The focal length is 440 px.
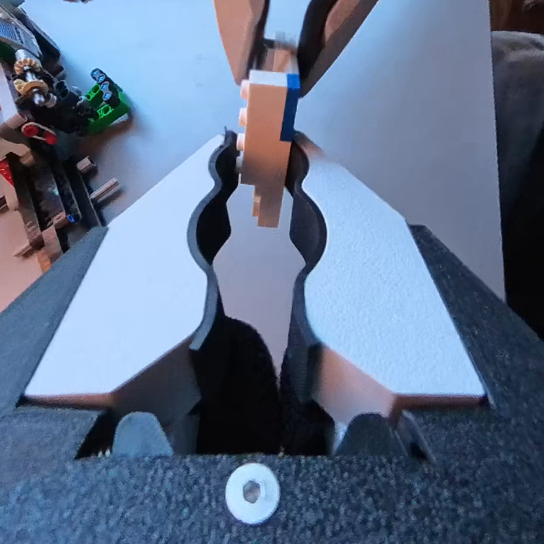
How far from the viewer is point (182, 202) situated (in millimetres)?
101

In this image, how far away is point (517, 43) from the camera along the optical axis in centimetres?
37.2

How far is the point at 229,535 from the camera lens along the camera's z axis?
53mm

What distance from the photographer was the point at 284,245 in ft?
0.689

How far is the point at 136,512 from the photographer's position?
0.054 meters

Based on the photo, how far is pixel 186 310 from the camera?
7.9 cm

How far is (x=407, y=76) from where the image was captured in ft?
0.700
